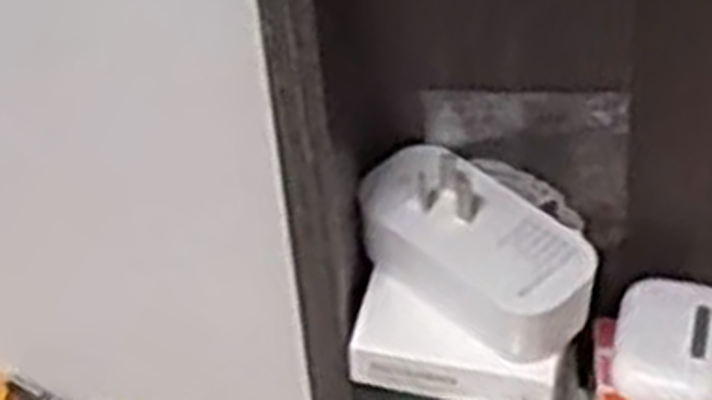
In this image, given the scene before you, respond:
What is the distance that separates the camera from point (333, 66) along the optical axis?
0.544 metres

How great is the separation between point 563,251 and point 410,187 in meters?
0.064

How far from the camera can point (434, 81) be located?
55.1cm

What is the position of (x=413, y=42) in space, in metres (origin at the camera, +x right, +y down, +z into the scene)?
(0.021, -0.059, 0.541)

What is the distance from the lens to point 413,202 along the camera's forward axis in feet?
1.817

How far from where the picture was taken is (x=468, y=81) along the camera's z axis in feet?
1.799

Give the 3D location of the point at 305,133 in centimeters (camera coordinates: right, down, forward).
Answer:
(-1.7, -2.2, 48.5)

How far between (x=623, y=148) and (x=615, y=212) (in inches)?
1.12

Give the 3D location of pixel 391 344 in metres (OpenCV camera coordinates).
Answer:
(0.013, 0.056, 0.559)

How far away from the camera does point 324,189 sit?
50.6 centimetres

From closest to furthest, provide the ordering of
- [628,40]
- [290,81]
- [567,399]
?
[290,81], [628,40], [567,399]

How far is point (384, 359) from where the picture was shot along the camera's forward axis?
0.550 m

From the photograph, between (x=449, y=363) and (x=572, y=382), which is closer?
(x=449, y=363)

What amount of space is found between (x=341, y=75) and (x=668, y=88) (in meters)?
0.123

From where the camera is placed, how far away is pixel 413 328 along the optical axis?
1.824ft

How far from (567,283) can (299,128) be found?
117mm

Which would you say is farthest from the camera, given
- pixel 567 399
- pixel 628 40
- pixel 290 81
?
pixel 567 399

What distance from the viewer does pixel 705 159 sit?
581mm

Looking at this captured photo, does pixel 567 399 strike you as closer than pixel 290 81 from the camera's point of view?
No

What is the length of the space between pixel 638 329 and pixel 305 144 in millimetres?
164

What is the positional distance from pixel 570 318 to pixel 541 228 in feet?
0.117

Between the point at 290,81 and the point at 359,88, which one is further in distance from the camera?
the point at 359,88

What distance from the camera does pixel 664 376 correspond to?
55.8 cm
